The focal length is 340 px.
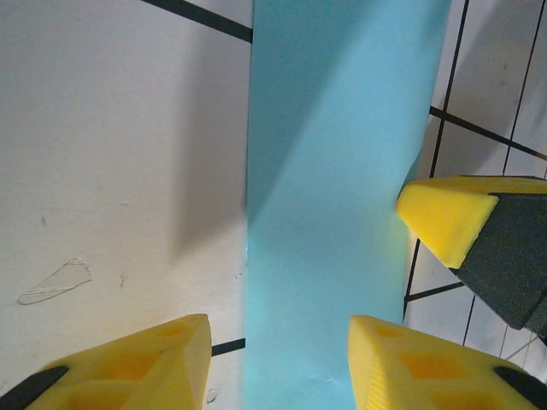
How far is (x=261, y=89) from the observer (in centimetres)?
10.4

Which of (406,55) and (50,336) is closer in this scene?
(50,336)

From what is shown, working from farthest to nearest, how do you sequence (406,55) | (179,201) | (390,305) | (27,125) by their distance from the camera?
(390,305), (406,55), (179,201), (27,125)

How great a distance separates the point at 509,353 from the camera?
0.345 metres

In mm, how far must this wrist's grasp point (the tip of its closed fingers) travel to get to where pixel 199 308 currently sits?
27

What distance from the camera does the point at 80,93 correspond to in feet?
0.248

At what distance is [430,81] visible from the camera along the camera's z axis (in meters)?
0.159

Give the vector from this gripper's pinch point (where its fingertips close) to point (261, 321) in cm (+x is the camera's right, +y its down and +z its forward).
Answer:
(-0.5, 0.8, 2.9)

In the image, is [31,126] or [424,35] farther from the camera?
[424,35]

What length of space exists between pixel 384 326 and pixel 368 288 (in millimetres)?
82

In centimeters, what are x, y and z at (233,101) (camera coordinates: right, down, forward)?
(-1.1, -3.1, 9.9)

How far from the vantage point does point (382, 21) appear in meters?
0.131

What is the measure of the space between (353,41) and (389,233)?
0.287ft

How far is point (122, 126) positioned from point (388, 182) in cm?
11.5

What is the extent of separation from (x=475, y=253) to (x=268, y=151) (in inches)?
3.62

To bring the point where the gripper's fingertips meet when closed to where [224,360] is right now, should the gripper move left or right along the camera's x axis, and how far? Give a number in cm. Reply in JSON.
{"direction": "left", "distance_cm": 1.8}

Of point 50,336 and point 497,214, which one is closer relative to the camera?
point 50,336

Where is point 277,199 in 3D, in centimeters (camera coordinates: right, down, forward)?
(0.2, -0.3, 11.6)

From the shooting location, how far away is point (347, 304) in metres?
0.153

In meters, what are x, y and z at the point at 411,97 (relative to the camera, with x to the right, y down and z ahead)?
(0.063, -0.049, 0.152)

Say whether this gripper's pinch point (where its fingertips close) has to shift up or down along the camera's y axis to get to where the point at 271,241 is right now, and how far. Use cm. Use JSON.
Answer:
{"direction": "up", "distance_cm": 2.2}

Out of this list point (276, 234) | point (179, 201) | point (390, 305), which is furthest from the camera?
point (390, 305)

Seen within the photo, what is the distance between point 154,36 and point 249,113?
0.109 ft

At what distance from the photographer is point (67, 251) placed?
0.080 m

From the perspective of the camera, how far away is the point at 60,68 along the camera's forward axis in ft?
0.237

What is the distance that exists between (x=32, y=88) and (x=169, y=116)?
0.030m

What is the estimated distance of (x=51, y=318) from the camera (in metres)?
0.081
